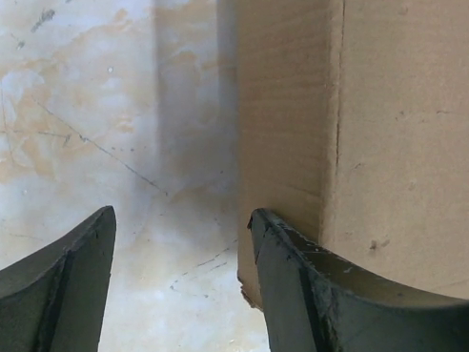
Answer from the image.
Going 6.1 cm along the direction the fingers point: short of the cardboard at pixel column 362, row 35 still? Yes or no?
no
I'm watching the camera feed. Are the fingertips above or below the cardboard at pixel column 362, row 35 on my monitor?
below
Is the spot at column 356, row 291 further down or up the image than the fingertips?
down
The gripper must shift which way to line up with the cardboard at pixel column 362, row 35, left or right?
right
